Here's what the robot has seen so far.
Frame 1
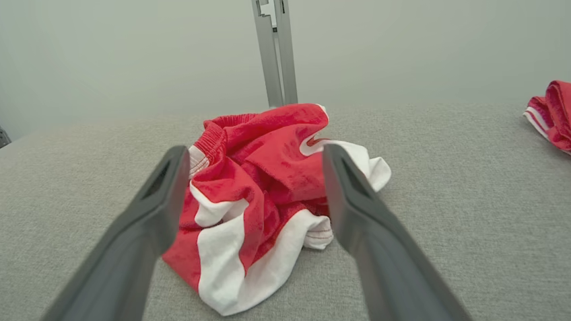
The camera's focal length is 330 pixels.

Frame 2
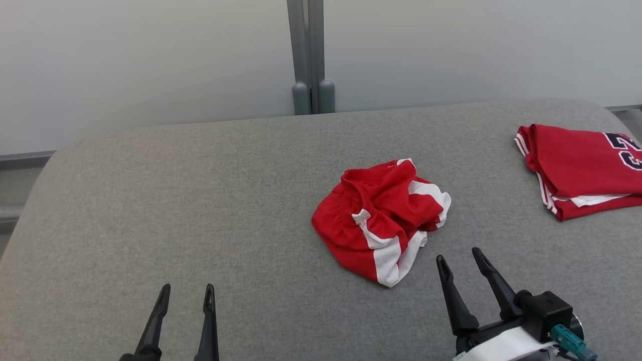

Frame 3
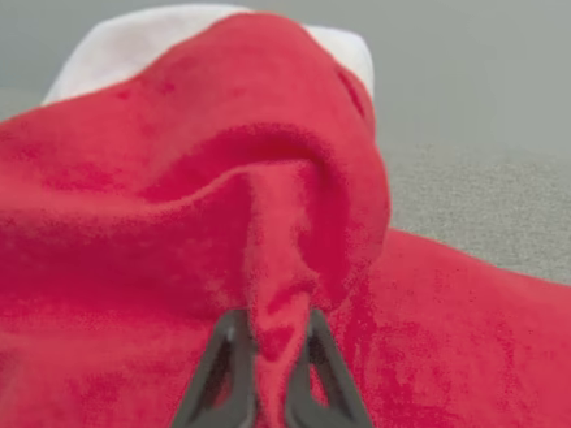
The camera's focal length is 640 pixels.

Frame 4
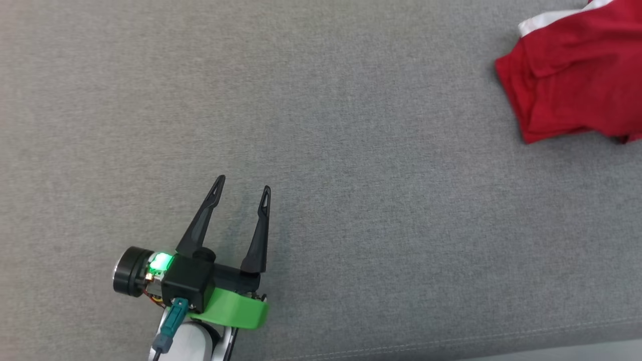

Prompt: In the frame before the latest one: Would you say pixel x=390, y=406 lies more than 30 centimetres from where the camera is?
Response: No

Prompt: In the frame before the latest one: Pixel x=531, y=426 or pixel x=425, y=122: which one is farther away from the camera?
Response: Of the two, pixel x=531, y=426 and pixel x=425, y=122, the farther is pixel x=425, y=122.

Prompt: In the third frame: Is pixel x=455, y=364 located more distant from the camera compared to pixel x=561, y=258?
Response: No

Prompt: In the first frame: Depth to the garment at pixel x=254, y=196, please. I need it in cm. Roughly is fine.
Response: From where the picture was taken, the garment at pixel x=254, y=196 is about 23 centimetres away.

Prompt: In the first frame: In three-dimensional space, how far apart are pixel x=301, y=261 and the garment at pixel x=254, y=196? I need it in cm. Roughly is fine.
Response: Measured point to point, pixel x=301, y=261 and the garment at pixel x=254, y=196 are 7 centimetres apart.

